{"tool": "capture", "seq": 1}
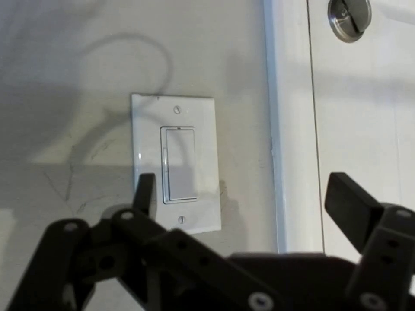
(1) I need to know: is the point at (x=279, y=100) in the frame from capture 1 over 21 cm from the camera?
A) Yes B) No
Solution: A
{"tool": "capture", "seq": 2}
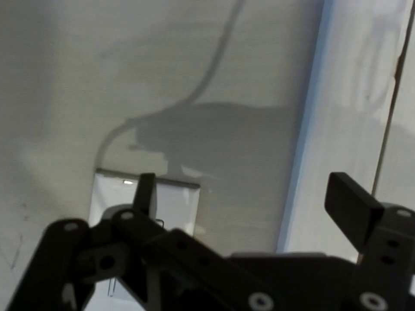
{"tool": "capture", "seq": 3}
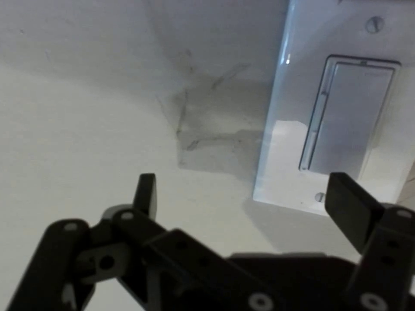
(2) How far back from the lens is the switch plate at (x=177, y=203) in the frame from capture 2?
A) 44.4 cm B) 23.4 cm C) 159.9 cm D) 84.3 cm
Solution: B
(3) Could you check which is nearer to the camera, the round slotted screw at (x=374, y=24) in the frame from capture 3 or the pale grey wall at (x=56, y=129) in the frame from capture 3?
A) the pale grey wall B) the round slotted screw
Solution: B
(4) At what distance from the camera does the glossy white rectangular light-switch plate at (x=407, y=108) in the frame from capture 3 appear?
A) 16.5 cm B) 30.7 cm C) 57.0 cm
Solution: A
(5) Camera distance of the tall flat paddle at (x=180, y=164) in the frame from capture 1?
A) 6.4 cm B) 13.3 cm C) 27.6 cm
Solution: C
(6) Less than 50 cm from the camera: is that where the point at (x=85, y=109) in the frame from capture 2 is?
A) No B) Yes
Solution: B
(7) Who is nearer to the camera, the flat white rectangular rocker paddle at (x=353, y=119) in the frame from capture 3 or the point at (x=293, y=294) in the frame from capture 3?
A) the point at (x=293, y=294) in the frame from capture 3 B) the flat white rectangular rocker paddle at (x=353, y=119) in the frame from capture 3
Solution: A
